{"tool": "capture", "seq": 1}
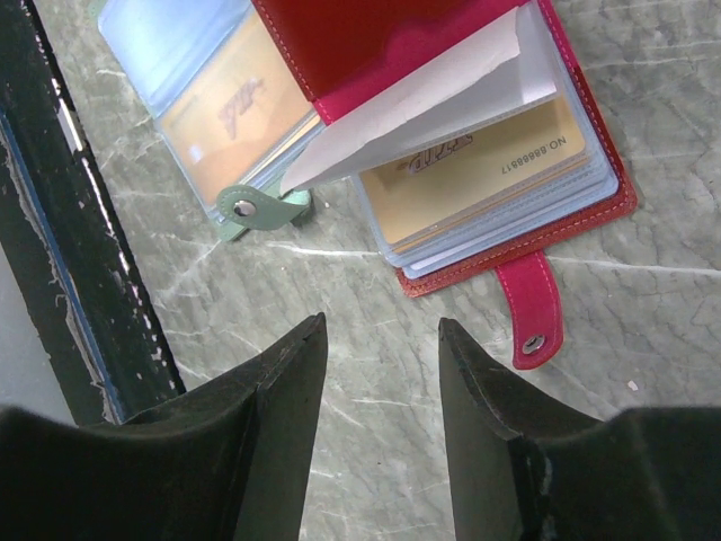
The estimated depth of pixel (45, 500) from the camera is 3.9 centimeters.
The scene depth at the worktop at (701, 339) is 17.3 centimeters.
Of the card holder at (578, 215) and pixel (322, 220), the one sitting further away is pixel (322, 220).
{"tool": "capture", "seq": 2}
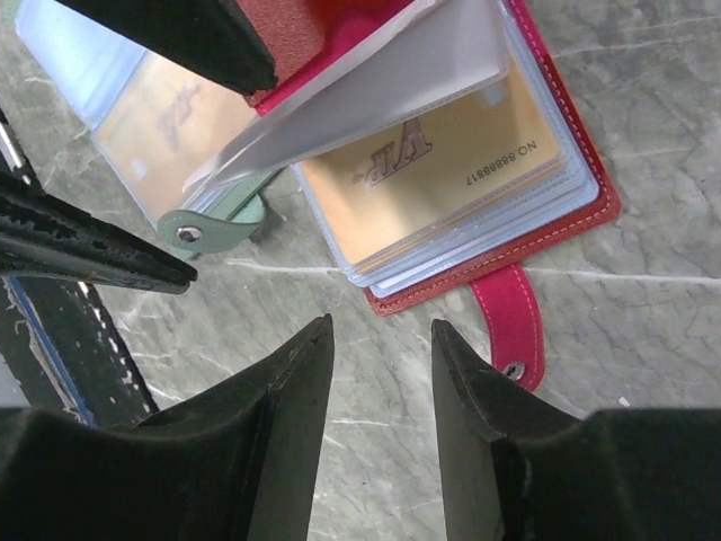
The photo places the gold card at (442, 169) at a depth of 16.1 centimeters.
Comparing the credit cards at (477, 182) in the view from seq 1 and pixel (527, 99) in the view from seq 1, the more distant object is the credit cards at (477, 182) in the view from seq 1.
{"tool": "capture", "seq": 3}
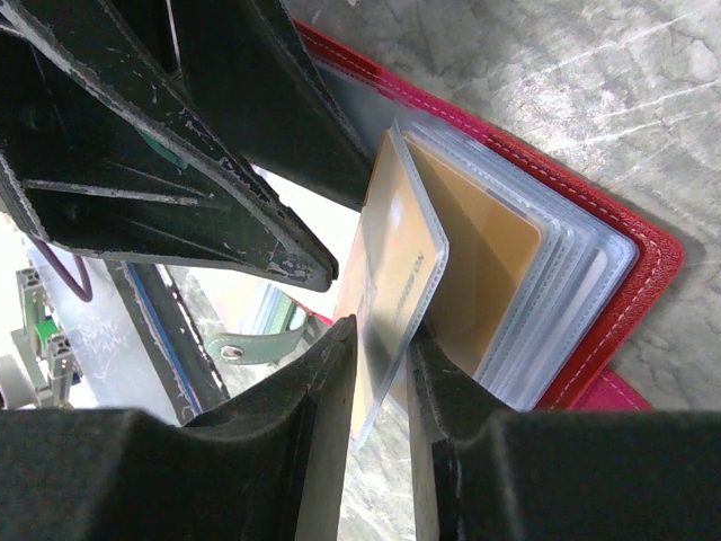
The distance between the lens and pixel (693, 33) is 9.2 centimeters.
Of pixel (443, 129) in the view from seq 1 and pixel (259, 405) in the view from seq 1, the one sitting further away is pixel (443, 129) in the view from seq 1.
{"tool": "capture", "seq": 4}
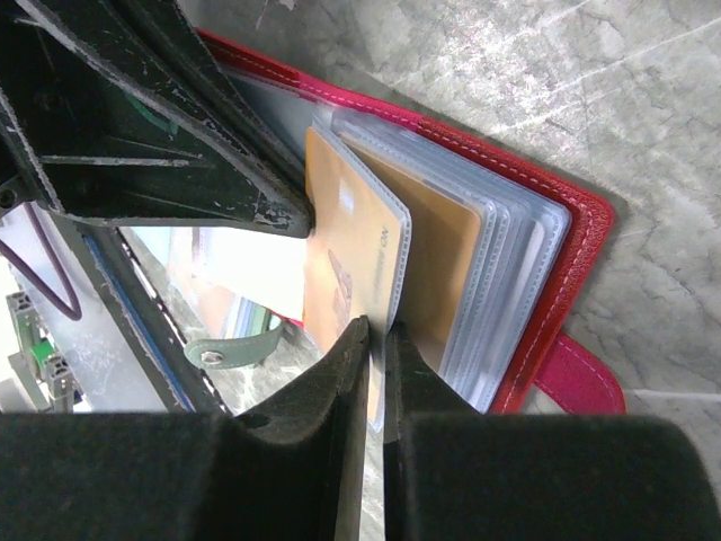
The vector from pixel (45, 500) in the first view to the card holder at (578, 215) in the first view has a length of 18.2 centimeters.
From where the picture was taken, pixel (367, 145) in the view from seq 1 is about 15.4 centimeters away.
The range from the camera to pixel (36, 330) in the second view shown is 33.3 centimeters.
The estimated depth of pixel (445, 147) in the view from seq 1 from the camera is 18.7 centimeters.
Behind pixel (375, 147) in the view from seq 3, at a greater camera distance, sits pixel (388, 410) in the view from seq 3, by 4.7 centimeters.
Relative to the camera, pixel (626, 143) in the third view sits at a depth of 10.7 centimeters.
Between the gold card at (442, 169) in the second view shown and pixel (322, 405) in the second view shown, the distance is 8.4 centimeters.
